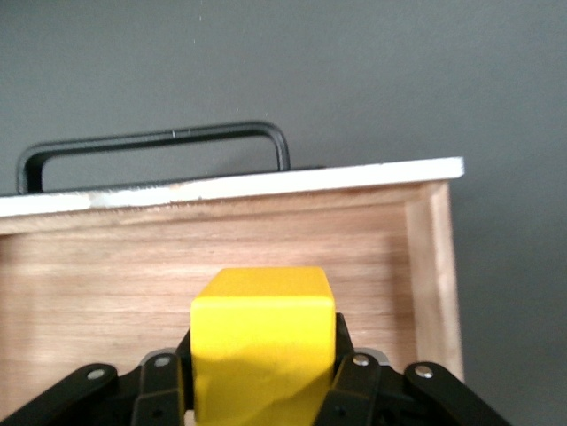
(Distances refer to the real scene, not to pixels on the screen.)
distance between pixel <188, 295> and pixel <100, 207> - 9.0 centimeters
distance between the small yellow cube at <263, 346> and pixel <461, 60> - 33.8 centimeters
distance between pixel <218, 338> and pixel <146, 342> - 15.6 centimeters
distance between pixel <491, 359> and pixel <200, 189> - 34.6 centimeters
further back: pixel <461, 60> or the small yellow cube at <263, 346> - pixel <461, 60>
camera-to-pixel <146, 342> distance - 23.9 centimeters
